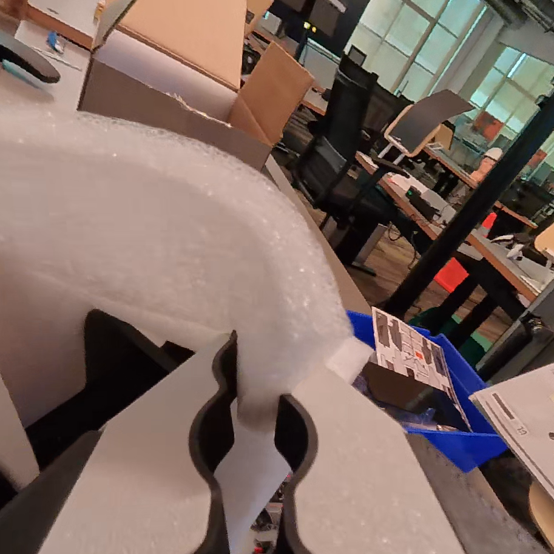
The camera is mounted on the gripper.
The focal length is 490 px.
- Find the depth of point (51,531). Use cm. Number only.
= 6.5
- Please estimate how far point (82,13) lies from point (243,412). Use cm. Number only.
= 201.4
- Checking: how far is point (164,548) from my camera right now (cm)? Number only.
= 6.3
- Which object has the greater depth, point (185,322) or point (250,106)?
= point (250,106)
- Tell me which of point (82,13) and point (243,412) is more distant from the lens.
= point (82,13)
